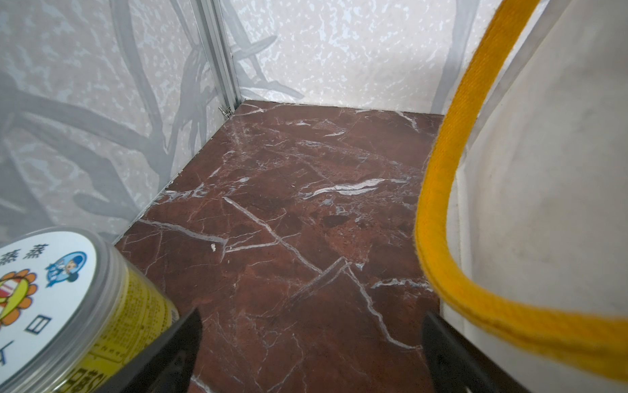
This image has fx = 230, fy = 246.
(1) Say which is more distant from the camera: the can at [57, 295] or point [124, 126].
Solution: point [124, 126]
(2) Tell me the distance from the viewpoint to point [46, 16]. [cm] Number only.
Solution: 20
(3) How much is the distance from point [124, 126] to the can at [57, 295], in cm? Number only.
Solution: 24
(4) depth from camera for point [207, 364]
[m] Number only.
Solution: 0.16
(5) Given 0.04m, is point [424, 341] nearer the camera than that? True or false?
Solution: false
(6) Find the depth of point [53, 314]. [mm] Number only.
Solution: 96
